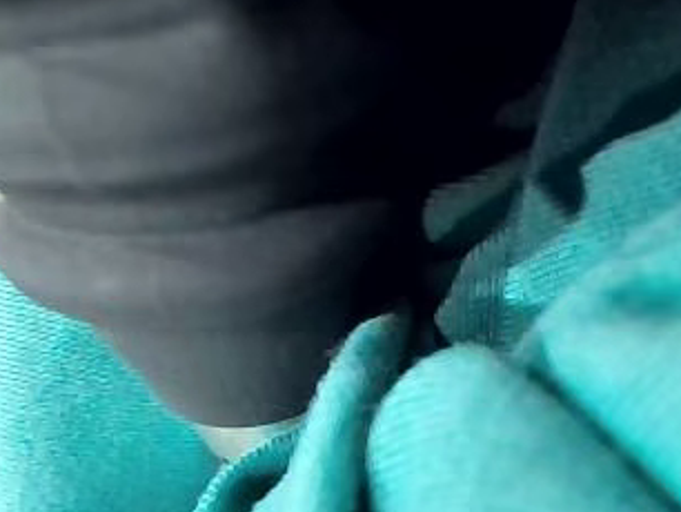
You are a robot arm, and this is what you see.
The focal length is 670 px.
* **camera-to-pixel (299, 214) distance:** 2.9 in
* **point-to-point distance pixel (299, 214)–pixel (47, 136):** 1.1 in
* **measured depth of pixel (147, 274):** 3.1 in
